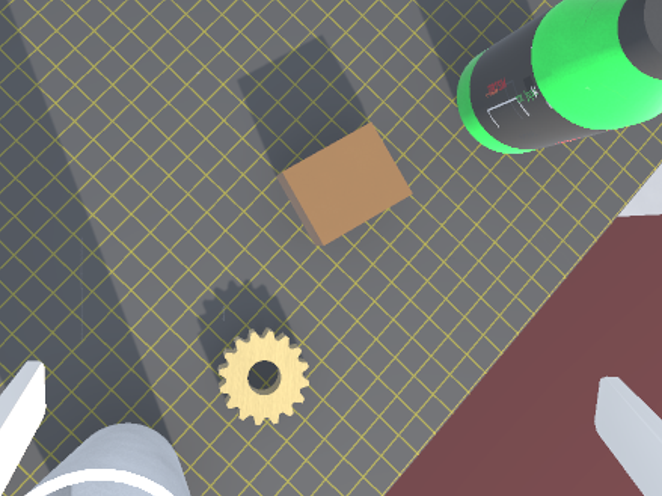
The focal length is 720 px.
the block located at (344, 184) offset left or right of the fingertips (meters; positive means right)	0.02
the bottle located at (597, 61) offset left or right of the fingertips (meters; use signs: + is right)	0.09
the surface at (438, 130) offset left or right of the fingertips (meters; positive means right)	0.07
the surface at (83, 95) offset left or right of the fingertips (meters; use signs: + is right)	-0.09
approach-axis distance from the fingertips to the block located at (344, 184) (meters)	0.17
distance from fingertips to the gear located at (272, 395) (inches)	7
